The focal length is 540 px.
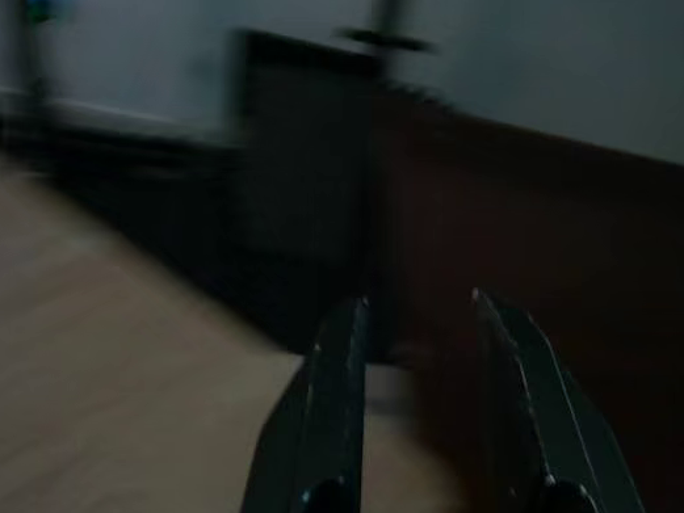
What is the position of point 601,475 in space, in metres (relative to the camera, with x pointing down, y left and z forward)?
(0.027, -0.032, 0.065)

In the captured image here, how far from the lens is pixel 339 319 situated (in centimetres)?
10.0

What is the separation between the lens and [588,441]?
2.73 inches

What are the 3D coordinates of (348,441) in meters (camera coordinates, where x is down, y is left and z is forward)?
(0.023, -0.001, 0.068)

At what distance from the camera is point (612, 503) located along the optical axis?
0.062m

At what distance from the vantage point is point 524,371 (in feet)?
0.262

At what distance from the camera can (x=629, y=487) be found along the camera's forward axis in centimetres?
6.4

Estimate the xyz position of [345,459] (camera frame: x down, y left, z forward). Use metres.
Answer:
(0.025, -0.001, 0.066)

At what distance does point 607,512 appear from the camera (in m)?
0.061

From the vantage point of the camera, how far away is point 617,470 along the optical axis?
2.60 inches

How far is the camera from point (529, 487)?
67 mm

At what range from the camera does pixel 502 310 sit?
9.8 centimetres
